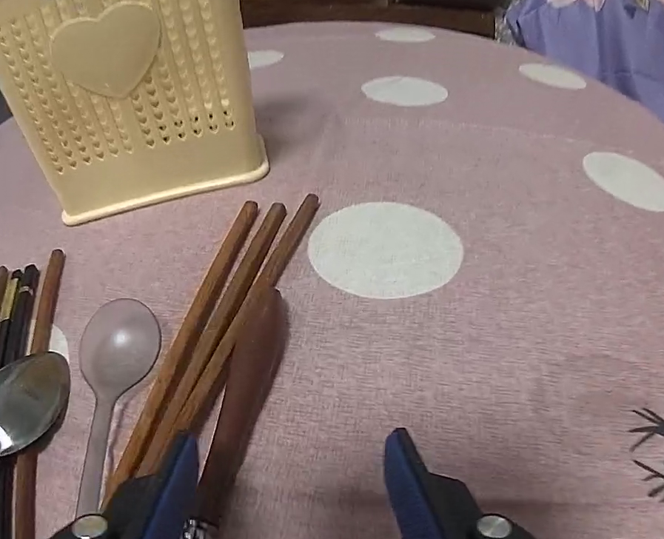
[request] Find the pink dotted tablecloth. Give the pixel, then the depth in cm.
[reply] (513, 306), 17.9 cm
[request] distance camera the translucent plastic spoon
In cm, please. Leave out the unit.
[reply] 15.9
